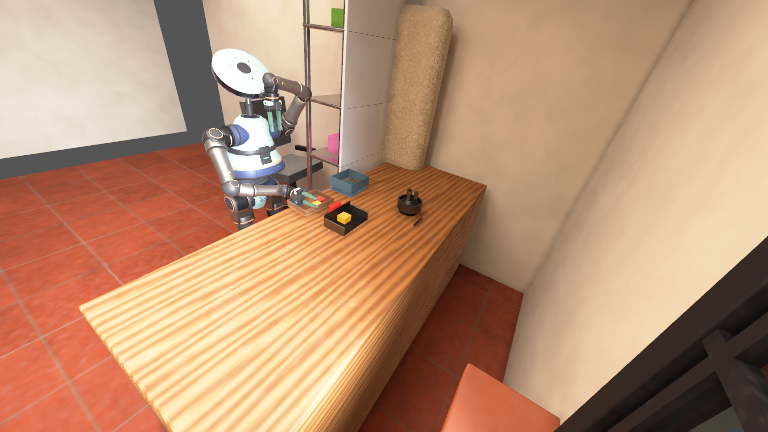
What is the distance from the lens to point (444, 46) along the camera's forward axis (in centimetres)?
185.2

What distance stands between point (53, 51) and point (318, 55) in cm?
360.6

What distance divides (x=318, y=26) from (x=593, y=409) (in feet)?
6.616

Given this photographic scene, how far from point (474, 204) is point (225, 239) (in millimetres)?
1601

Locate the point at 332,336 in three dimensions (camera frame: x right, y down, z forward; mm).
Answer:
(-178, 416, 935)

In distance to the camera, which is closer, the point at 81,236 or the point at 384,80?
the point at 384,80

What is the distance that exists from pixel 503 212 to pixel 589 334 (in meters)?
1.537

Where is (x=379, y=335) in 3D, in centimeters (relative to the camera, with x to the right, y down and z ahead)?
(-1.8, 47.9, 108.6)

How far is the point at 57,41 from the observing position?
3409 millimetres

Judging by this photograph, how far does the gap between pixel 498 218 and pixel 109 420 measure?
2806 mm

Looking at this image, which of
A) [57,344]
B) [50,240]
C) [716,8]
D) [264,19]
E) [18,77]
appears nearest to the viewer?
[716,8]

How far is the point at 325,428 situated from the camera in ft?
3.087

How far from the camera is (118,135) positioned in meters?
4.227

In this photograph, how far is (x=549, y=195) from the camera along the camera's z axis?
2.096 metres

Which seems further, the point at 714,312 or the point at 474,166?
the point at 474,166

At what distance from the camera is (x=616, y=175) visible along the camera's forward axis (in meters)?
1.370

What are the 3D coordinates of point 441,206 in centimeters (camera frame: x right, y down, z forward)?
(38.8, -6.4, 182.8)

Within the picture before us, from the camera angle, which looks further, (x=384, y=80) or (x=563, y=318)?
(x=384, y=80)

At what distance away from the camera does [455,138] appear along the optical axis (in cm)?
230.8

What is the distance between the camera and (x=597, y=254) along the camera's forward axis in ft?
3.774

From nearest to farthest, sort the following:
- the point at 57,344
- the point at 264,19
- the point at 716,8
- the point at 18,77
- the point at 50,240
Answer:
the point at 716,8 → the point at 57,344 → the point at 50,240 → the point at 264,19 → the point at 18,77

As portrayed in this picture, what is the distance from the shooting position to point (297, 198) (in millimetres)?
1506

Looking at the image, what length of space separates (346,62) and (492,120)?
46.64 inches
